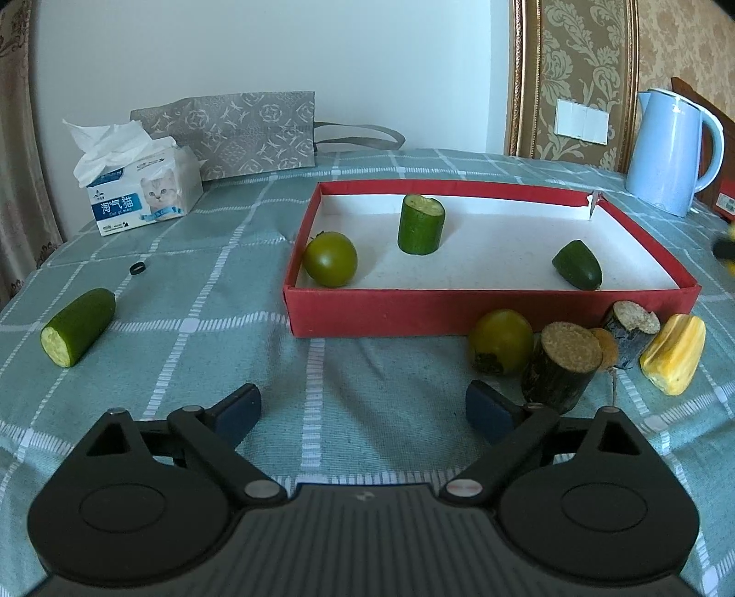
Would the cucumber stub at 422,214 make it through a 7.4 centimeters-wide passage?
Yes.
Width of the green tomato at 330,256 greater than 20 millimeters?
Yes.
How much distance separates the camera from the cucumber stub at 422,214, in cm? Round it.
25 centimeters.
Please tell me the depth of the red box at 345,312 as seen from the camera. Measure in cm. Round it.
18 centimeters.
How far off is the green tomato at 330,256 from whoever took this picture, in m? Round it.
0.22 meters.
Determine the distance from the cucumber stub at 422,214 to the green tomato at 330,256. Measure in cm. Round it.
8 centimeters.
